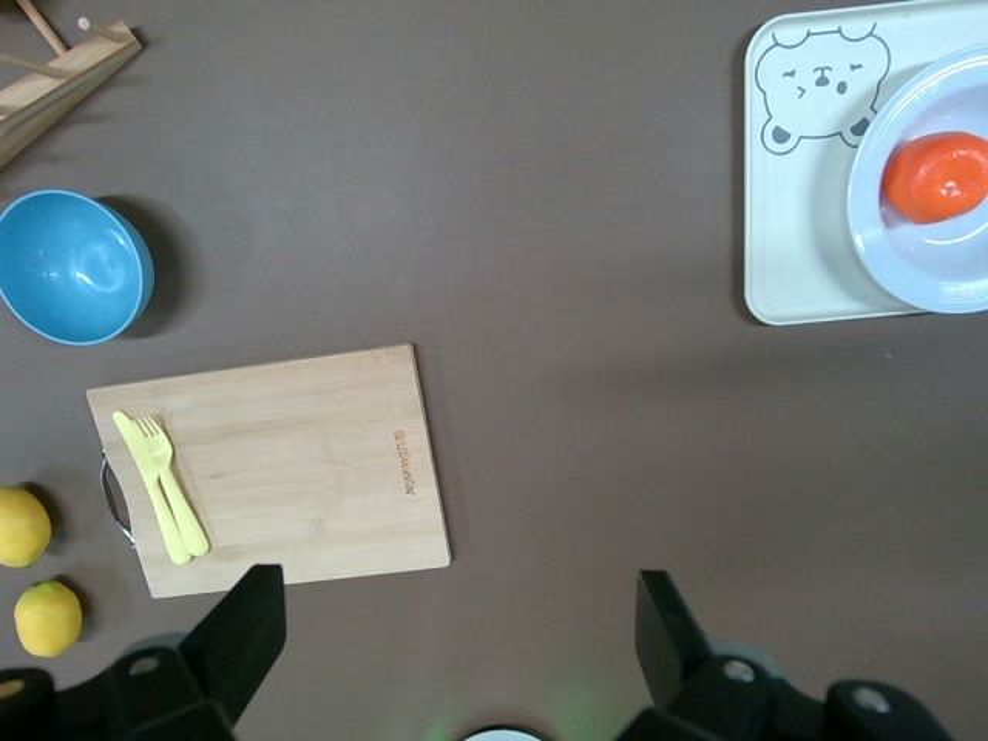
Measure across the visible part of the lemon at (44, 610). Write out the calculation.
Real size ~ 7.6 cm
Edges: (32, 586), (64, 650)
Size in pixels = sqrt((64 - 32)**2 + (650 - 586)**2) = 72 px
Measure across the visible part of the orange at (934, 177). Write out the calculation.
Real size ~ 7.1 cm
Edges: (934, 135), (934, 221)
Size in pixels = 221 - 135 = 86 px
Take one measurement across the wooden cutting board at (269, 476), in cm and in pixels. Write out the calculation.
Real size ~ 32.2 cm
Edges: (126, 497), (430, 454)
Size in pixels = sqrt((430 - 126)**2 + (497 - 454)**2) = 307 px
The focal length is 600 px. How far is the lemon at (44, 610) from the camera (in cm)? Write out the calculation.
Depth = focal length * real size / size in pixels = 600 * 7.6 / 72 = 63.3 cm
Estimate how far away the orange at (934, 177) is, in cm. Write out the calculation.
Depth = focal length * real size / size in pixels = 600 * 7.1 / 86 = 49.5 cm
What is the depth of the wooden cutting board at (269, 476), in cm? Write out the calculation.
Depth = focal length * real size / size in pixels = 600 * 32.2 / 307 = 62.9 cm
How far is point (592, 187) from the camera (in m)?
0.550
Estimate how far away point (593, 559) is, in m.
0.638
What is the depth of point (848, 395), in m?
0.590
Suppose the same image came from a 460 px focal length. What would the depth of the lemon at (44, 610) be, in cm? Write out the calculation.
Depth = focal length * real size / size in pixels = 460 * 7.6 / 72 = 48.6 cm
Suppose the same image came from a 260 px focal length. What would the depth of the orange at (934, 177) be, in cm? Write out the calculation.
Depth = focal length * real size / size in pixels = 260 * 7.1 / 86 = 21.5 cm
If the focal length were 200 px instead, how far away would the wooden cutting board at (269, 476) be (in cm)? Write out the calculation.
Depth = focal length * real size / size in pixels = 200 * 32.2 / 307 = 21.0 cm
